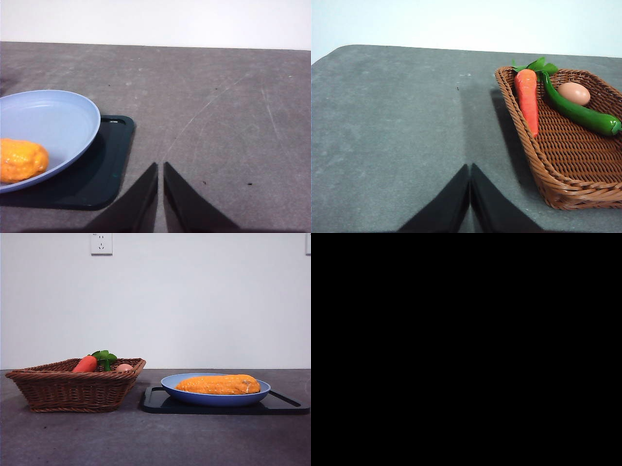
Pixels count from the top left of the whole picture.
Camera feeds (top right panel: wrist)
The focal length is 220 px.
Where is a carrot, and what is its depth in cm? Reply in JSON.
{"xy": [527, 99], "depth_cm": 35.2}
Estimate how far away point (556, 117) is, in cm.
38.3
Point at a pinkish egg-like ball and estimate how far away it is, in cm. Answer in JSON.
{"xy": [573, 93], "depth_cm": 39.5}
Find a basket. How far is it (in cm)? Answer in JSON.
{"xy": [563, 160], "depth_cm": 29.7}
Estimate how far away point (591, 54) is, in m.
0.775
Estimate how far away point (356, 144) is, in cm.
31.2
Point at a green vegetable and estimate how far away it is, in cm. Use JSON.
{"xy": [576, 111], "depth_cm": 36.0}
